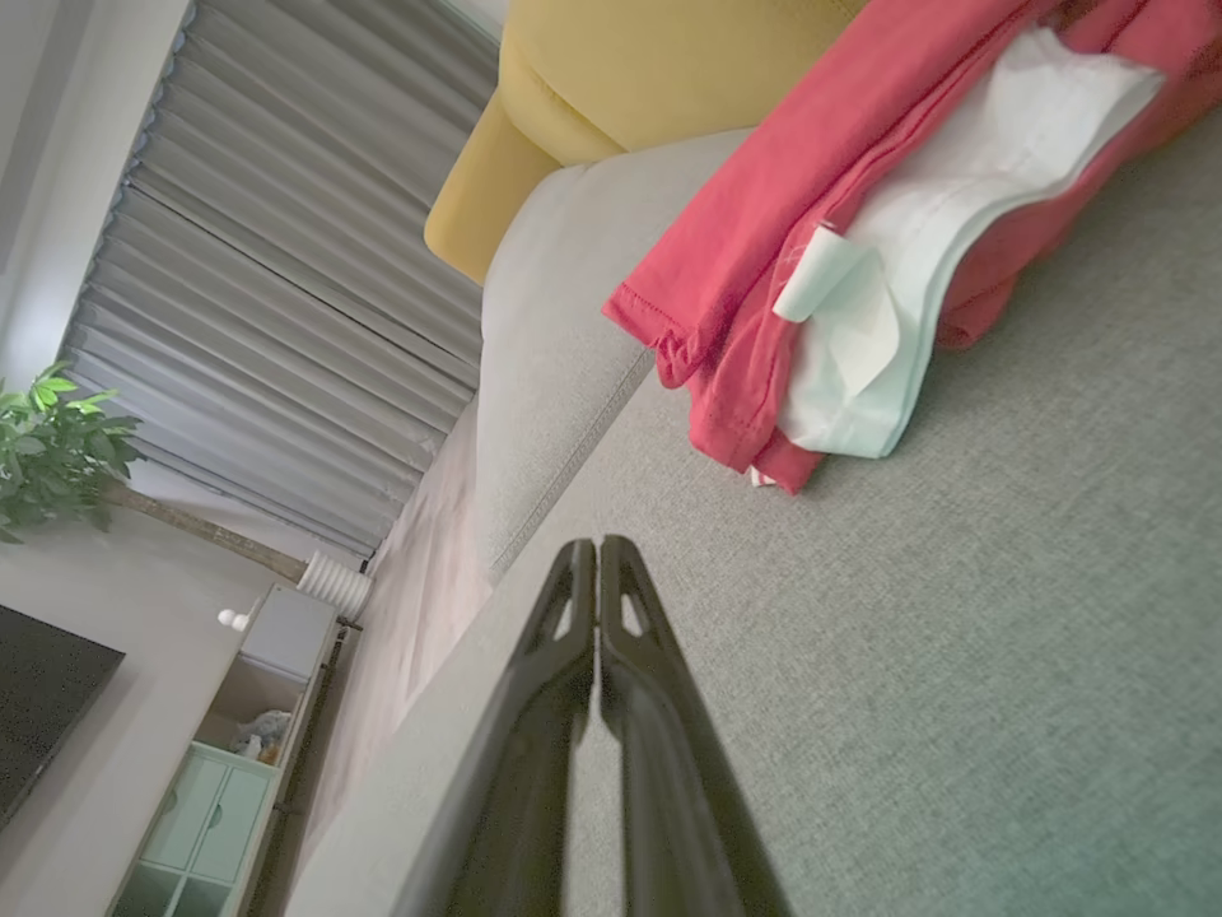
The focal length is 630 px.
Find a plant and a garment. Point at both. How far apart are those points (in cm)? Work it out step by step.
Plant: at (36, 445), depth ≈ 268.4 cm
Garment: at (794, 280), depth ≈ 17.8 cm
Difference in the image plane ≈ 250.1 cm
Depth difference = 268.4 - 17.8 = 250.6 cm
Total distance = √(difference in the image plane² + depth difference²) = √(250.1² + 250.6²) = 354.0 cm
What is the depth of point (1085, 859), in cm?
11.0
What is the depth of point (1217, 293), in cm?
13.1
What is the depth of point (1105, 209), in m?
0.163
